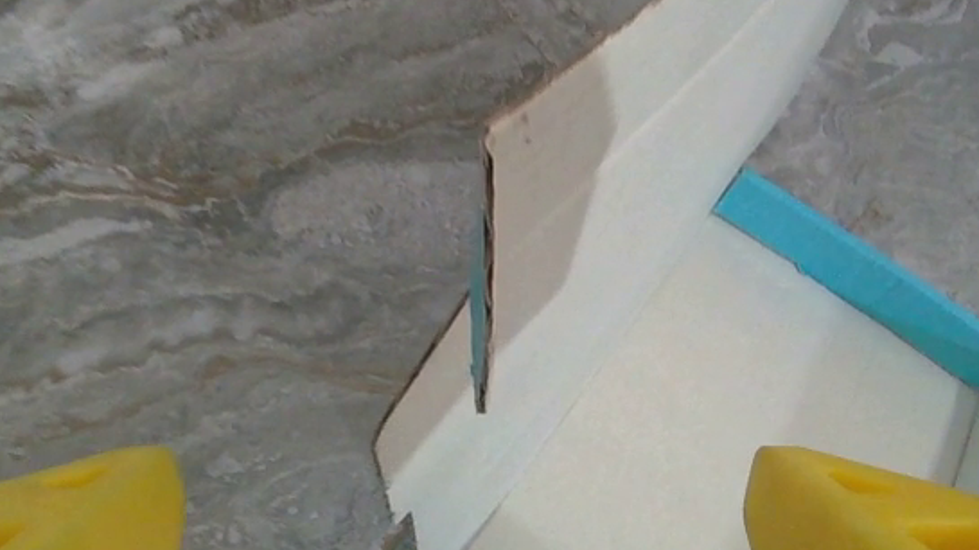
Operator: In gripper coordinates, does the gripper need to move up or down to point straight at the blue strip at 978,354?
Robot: down
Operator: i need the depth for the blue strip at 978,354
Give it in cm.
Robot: 27.5
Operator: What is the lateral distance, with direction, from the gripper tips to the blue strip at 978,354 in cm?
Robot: right by 20.4
